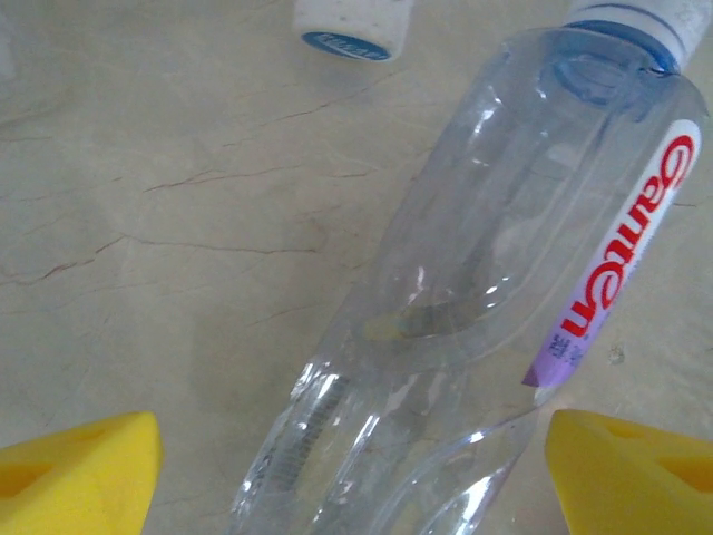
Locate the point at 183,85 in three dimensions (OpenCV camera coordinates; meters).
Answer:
(-0.050, -0.055, 0.131)

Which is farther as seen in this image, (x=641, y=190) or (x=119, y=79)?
(x=119, y=79)

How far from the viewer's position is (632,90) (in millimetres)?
93

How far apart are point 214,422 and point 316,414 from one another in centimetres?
3.2

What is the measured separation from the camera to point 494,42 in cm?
13.5

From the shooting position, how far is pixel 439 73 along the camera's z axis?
0.134m

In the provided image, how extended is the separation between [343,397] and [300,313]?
0.098 feet

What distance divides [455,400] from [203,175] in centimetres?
10.5

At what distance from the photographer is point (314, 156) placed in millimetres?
134

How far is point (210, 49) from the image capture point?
130 millimetres

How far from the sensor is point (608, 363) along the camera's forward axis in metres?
0.142

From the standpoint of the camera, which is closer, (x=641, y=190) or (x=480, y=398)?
(x=641, y=190)

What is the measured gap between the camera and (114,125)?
13.1 cm

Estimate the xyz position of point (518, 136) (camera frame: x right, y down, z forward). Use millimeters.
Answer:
(53, -42, 137)

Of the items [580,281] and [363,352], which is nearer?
[580,281]

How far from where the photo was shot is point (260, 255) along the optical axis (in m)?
0.135

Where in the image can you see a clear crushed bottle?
[479, 279]

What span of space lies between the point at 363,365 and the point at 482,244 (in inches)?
2.10
